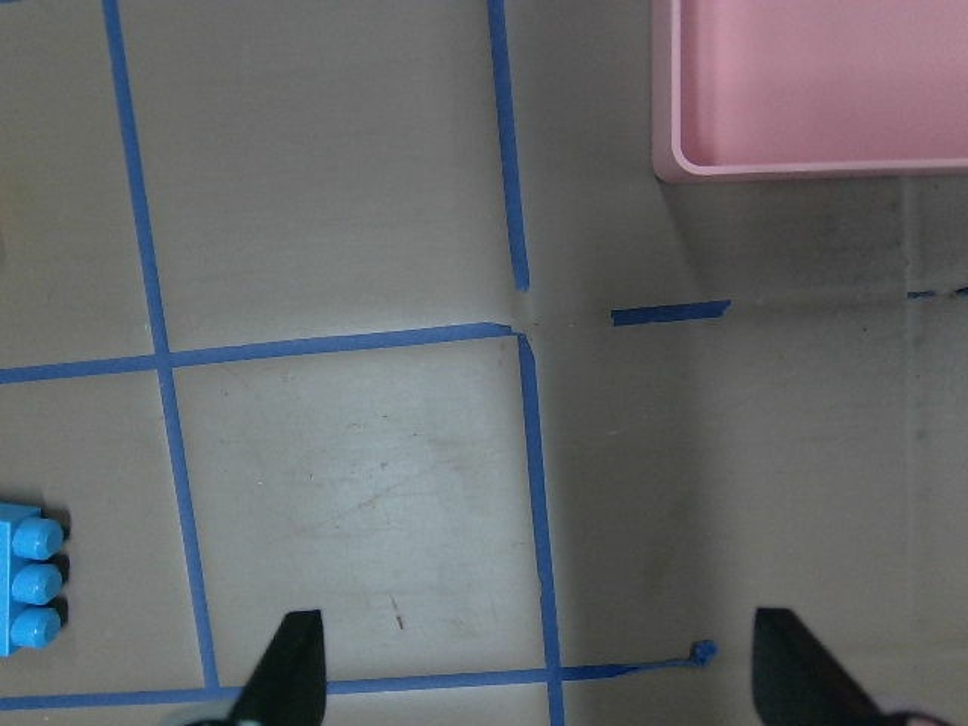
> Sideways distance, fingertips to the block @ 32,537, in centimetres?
31.4 cm left
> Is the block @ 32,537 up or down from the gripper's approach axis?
down
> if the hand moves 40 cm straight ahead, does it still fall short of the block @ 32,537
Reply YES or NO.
NO
